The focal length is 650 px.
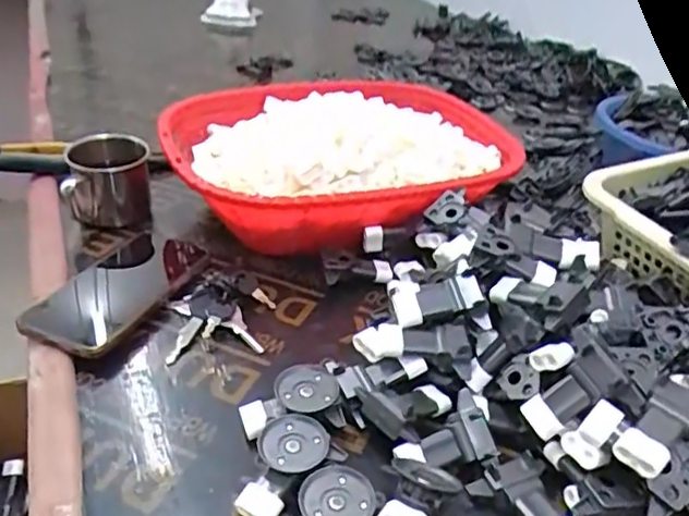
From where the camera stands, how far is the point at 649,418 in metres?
0.38

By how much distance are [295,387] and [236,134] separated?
13.56 inches

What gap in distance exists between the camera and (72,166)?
0.62m

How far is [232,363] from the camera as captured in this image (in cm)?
49.9

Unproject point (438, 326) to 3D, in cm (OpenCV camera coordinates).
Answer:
(6.9, 5.0, 47.9)

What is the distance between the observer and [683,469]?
370mm

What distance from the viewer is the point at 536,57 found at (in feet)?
3.87

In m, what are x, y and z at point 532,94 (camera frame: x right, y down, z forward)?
(0.304, -0.265, 1.053)

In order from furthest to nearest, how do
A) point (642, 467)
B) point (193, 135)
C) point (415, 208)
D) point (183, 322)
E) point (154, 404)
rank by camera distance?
point (193, 135) > point (415, 208) > point (183, 322) > point (154, 404) > point (642, 467)

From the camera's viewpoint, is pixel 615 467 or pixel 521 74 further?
pixel 521 74

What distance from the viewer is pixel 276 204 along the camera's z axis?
531 mm

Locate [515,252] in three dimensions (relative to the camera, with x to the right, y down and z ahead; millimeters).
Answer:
(129, -5, 495)

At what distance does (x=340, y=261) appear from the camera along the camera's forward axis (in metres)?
0.57

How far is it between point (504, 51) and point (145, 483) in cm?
105.7

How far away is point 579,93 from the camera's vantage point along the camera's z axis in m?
1.07

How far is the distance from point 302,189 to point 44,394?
262 millimetres

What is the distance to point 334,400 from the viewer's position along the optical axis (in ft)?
1.44

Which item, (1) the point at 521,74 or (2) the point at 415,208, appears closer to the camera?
(2) the point at 415,208

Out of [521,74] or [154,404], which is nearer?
[154,404]

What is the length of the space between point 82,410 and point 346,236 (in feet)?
0.91

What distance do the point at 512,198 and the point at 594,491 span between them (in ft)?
1.28

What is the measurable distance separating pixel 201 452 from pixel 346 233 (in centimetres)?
25.3

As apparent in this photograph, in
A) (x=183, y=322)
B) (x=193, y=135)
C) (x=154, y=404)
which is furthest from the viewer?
(x=193, y=135)
